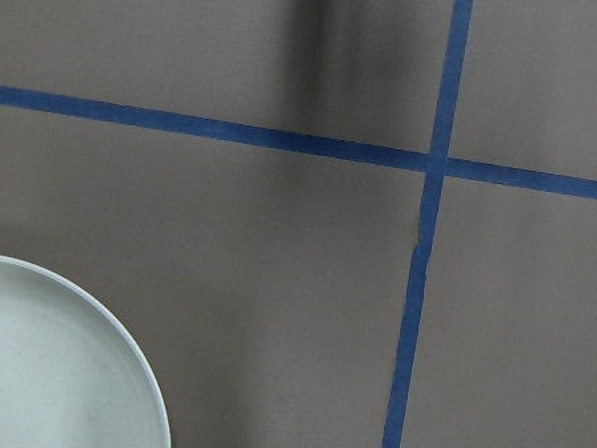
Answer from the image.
Query: Give me the depth of the spot at (493, 360).
Result: 32.6cm.
Query: What distance separates the spot at (468, 384) from the camera?
Result: 32.7cm.
Query: The spot at (208, 398) is how far from the camera?
Result: 33.7cm.
Query: How far away does the spot at (1, 163) sit from the point where this was shot?
Result: 34.1cm.
Query: Quick one: depth of the spot at (415, 444)?
Result: 32.9cm.
